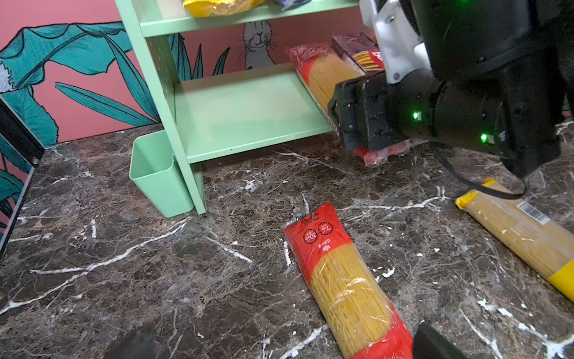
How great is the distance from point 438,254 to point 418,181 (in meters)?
0.137

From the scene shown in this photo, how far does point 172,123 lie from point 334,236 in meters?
0.249

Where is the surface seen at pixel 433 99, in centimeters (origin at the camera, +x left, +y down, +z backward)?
(-11.1, -5.6, -20.4)

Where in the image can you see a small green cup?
(157, 173)

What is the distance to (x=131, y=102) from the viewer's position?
0.594 m

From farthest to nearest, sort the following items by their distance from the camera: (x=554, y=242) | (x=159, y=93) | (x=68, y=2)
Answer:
(x=68, y=2) > (x=554, y=242) > (x=159, y=93)

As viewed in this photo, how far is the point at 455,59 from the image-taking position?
6.00 inches

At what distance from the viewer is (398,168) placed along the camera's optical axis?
19.84 inches

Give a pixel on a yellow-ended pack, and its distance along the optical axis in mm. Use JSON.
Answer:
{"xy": [563, 262], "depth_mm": 350}

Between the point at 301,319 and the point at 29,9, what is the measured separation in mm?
646

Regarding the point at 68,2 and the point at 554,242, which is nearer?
the point at 554,242

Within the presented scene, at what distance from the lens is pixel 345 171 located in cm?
50.2

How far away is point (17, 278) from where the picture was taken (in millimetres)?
371

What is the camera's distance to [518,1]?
0.132 meters

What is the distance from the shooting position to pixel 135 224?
429mm

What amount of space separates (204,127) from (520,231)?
47.8 centimetres

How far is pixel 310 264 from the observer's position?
358 mm

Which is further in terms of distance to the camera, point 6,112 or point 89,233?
point 6,112

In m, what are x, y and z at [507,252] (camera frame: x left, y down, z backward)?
(-0.324, 0.101, -0.390)
